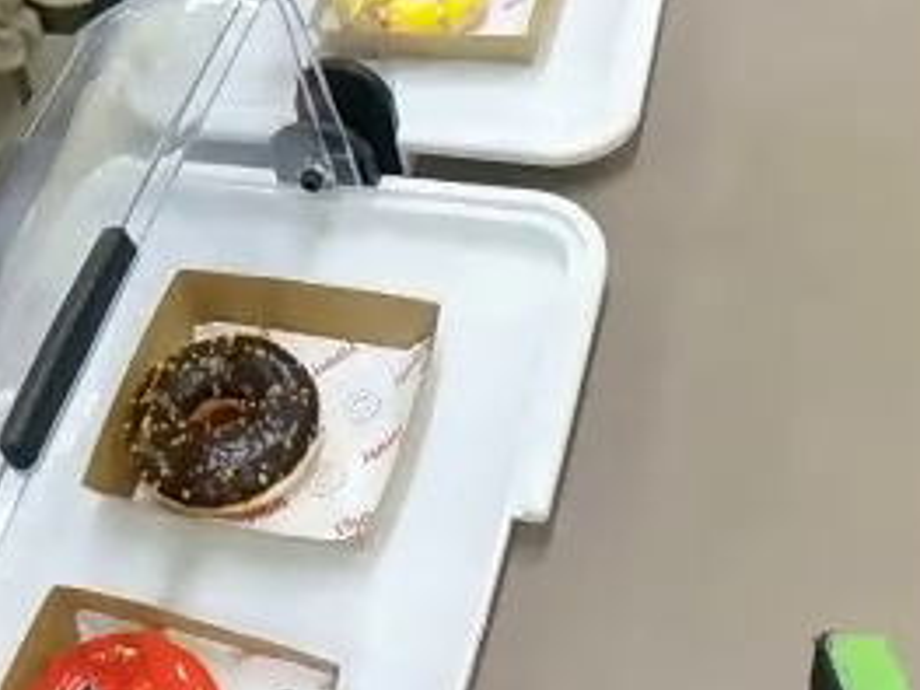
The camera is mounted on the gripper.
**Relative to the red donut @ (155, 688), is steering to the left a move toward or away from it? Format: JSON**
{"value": "toward"}

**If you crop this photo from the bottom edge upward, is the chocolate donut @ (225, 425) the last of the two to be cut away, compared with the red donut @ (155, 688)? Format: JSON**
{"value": "yes"}

